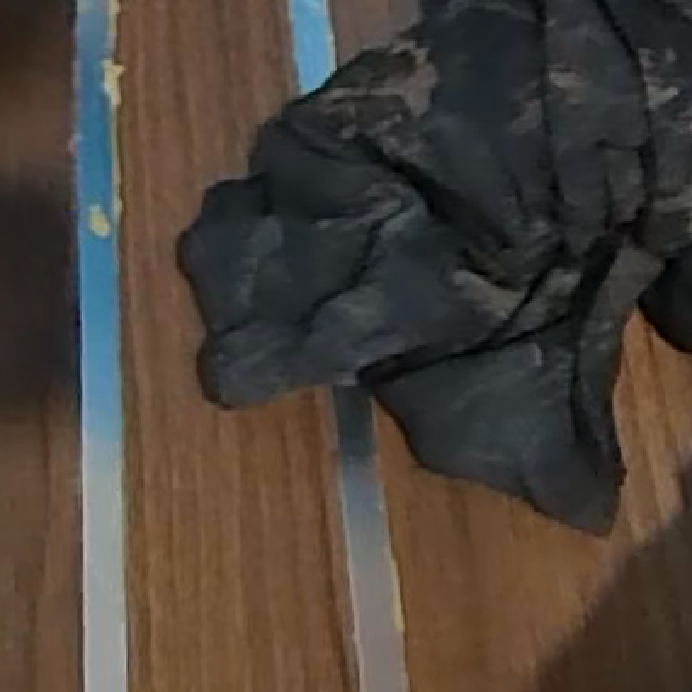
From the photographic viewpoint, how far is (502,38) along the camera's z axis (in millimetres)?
225

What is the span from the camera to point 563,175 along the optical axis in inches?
8.58

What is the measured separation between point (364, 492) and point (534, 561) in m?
0.036

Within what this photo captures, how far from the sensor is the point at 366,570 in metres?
0.230

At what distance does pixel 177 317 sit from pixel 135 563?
2.13 inches

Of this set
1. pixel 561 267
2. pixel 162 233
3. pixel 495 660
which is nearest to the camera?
pixel 495 660

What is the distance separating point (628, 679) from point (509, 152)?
0.316 feet

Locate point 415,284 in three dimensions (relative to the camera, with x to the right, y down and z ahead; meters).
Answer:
(0.013, -0.011, 0.223)

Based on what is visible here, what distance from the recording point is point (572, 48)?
21.7 cm

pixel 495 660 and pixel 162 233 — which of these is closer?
pixel 495 660

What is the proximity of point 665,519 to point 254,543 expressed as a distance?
78mm

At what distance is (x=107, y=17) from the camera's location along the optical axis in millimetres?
305

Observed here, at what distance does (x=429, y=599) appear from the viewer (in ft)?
0.740

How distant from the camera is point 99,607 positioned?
23.3 centimetres

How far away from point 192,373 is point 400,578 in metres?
0.062

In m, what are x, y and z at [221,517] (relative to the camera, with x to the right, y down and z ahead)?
(-0.024, 0.033, 0.239)

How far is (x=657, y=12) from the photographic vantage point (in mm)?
219

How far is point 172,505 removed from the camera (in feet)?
0.792

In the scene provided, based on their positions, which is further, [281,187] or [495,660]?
[281,187]

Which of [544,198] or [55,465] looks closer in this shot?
[544,198]

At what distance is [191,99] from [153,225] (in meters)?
0.034

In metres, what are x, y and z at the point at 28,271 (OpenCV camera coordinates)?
(-0.067, -0.015, 0.275)

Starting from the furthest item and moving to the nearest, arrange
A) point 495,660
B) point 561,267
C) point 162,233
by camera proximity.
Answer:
point 162,233, point 561,267, point 495,660
